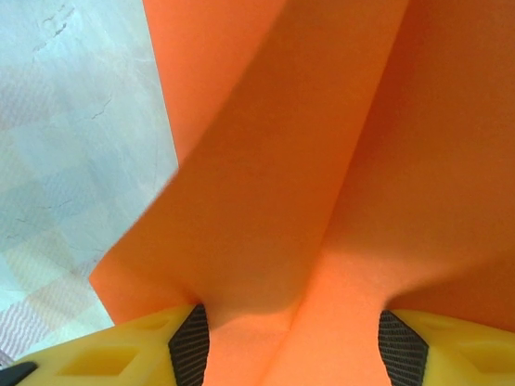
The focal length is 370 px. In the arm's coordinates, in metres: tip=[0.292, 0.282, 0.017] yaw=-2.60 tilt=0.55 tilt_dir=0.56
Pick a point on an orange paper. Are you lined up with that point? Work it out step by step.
Orange paper: pixel (293, 229)
Spot straight below the gripper: (317, 297)
Offset right in the image ≈ -0.005 m
Offset up in the image ≈ 0.022 m
Image right, in the arm's axes = (cos(yaw), sin(yaw)) = (cos(-2.60), sin(-2.60)) = (-0.857, -0.516)
Image up, in the arm's axes = (-sin(yaw), cos(yaw)) = (0.516, -0.857)
Move = offset right * image right + offset up * image up = -0.005 * (-0.857, -0.516) + 0.022 * (0.516, -0.857) = (0.016, -0.016) m
Goal = tip + move = (0.292, 0.282) + (0.016, -0.016) = (0.308, 0.266) m
Length of the move = sqrt(0.016^2 + (-0.016)^2) = 0.023 m
Lined up (within 0.02 m)? 0.023 >= 0.02, so no
